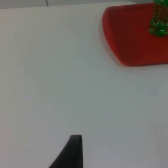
Which one's nearer, the red tray at (x=141, y=52) or the surface at (x=13, y=105)?
Answer: the surface at (x=13, y=105)
Depth estimate for the surface at (x=108, y=54), please. (Unit: centimeters)
Answer: about 57.1 cm
Tell which is farther away: the surface at (x=112, y=17) or the surface at (x=75, y=89).
Answer: the surface at (x=112, y=17)
Depth reading at the surface at (x=98, y=151), in centimeters?
Answer: about 40.2 cm
How far away does the surface at (x=7, y=114) sit from the point where this was shot, in centimeters?
Answer: about 46.0 cm
Let me know the depth of the surface at (x=88, y=89). (Unit: centimeters)
Answer: about 49.6 cm
